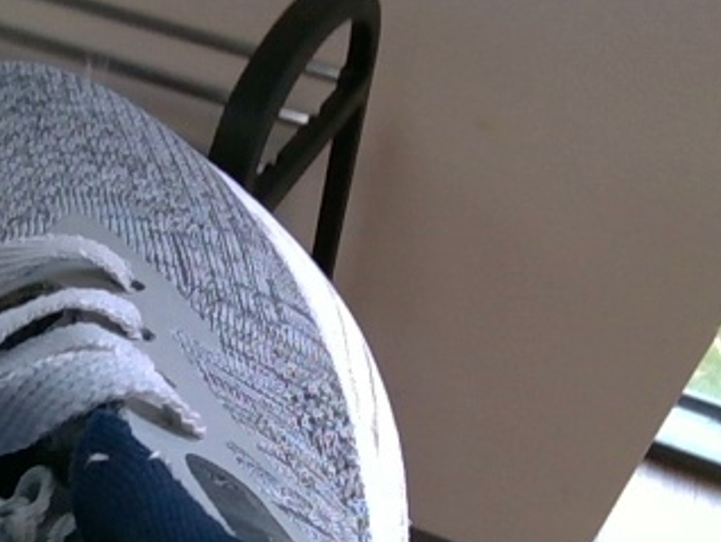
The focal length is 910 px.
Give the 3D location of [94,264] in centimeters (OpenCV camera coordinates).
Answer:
(-3.6, -0.1, 12.2)

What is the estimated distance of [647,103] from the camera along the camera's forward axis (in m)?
0.48

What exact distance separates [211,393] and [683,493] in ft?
3.48

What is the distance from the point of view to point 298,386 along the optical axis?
0.398 feet

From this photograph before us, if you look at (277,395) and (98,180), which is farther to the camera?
(98,180)

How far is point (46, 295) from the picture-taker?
0.11m

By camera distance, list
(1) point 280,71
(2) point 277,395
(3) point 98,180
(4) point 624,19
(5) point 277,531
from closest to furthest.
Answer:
(5) point 277,531
(2) point 277,395
(3) point 98,180
(1) point 280,71
(4) point 624,19

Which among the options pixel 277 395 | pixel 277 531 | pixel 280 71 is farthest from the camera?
pixel 280 71

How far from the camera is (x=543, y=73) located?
0.49m

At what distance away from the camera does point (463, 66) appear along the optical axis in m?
0.49

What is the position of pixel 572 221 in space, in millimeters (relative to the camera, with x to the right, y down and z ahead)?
(118, -27, 527)

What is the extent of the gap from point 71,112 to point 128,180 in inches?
1.08

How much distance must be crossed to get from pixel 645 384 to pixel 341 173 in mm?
252

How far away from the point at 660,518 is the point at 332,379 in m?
0.99

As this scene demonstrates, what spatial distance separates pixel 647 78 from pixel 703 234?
9.5 centimetres

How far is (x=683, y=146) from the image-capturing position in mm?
493

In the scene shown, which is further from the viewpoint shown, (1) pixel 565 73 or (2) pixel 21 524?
(1) pixel 565 73

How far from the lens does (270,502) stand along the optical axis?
92 millimetres

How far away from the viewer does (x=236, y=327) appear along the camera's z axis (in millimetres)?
125

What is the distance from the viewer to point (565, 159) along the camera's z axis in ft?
1.67

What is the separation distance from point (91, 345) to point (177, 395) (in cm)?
1.1

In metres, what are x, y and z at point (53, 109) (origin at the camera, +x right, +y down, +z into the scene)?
(-0.058, -0.030, 0.170)

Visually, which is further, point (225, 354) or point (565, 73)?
point (565, 73)
